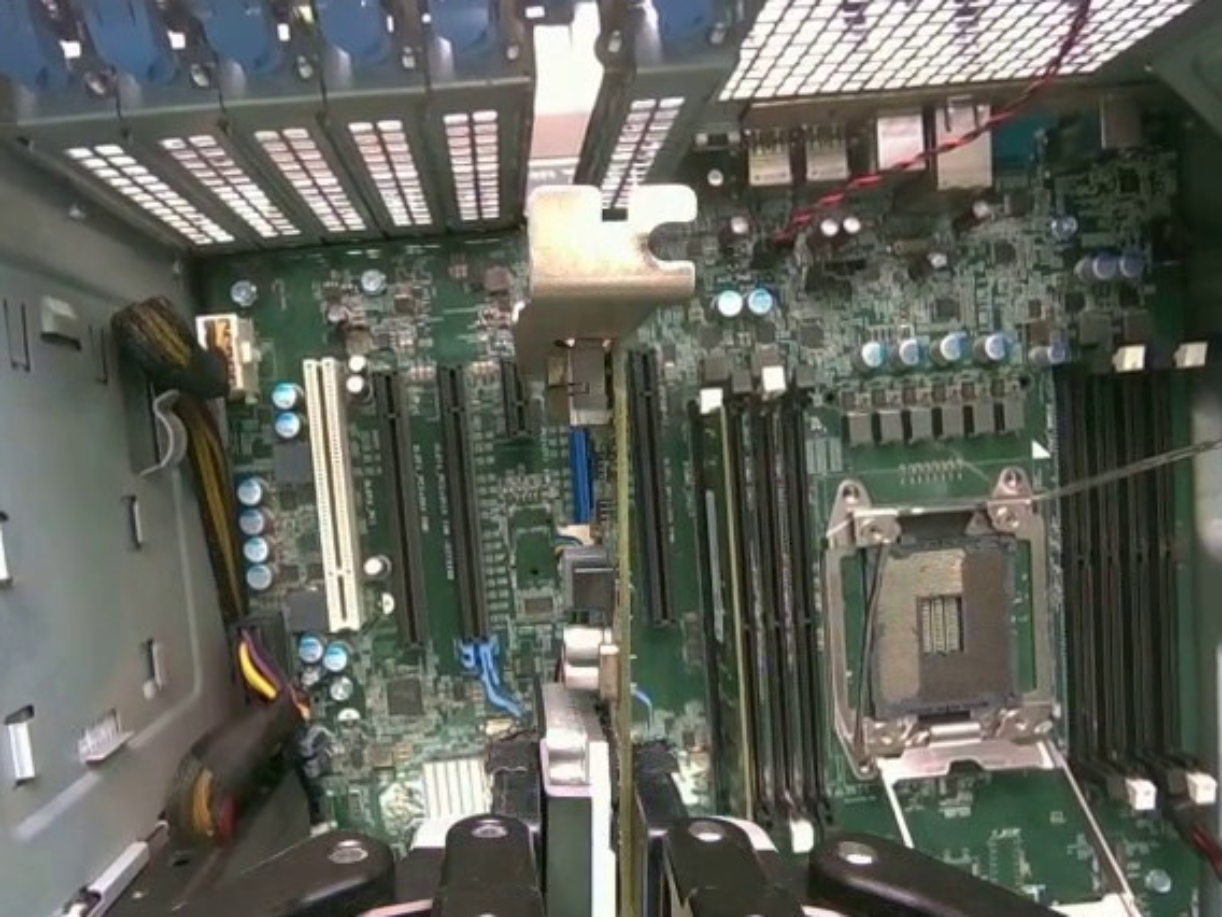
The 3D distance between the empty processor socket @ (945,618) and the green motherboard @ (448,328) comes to 19.3 cm.
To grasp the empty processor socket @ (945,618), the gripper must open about 7.6 cm.
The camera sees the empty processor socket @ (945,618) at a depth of 28.6 cm.
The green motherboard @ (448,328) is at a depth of 27.7 cm.
